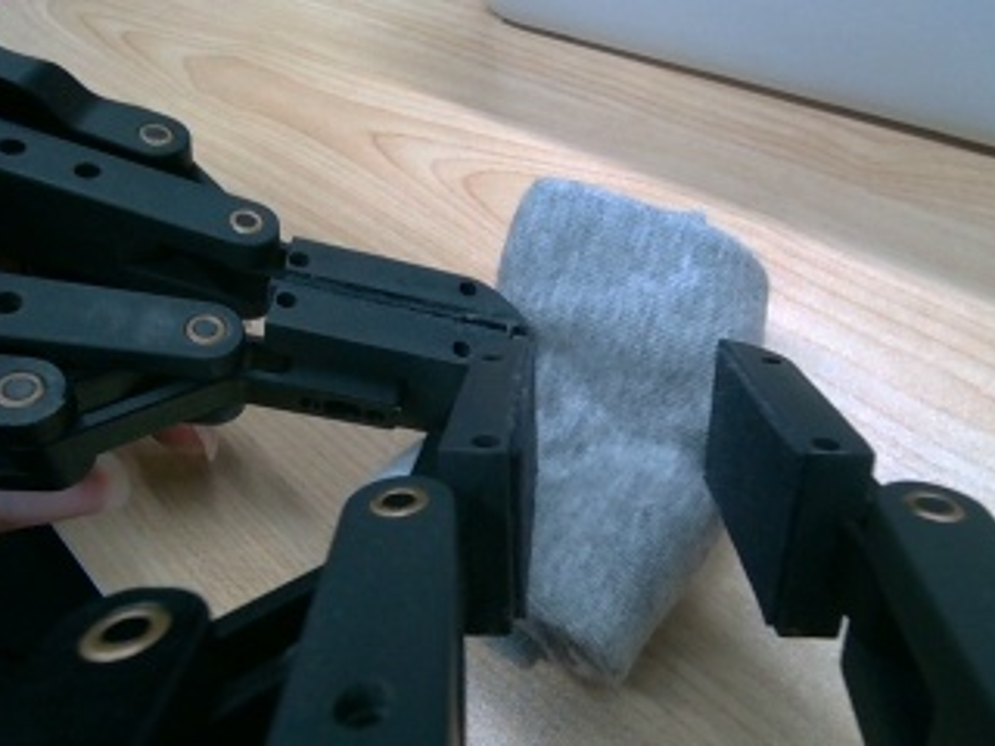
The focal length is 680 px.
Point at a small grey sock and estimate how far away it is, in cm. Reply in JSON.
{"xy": [629, 284], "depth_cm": 10.0}
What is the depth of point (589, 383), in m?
0.099
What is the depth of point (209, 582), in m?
0.141
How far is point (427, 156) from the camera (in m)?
0.211
